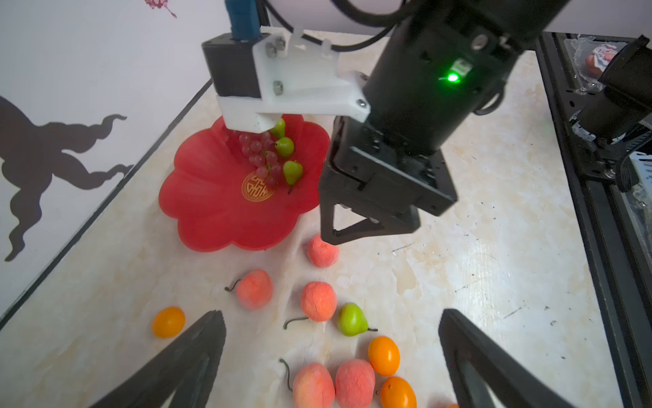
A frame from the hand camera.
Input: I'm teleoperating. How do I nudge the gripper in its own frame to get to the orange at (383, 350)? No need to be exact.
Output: Right: 2 inches, down: 6 inches and forward: 3 inches
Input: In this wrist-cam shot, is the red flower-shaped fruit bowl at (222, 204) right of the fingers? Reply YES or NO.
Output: NO
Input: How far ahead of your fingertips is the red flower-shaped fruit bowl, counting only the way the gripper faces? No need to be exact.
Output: 10 inches
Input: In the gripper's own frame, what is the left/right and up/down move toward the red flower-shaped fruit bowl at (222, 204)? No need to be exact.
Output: Left: 7 inches and down: 4 inches
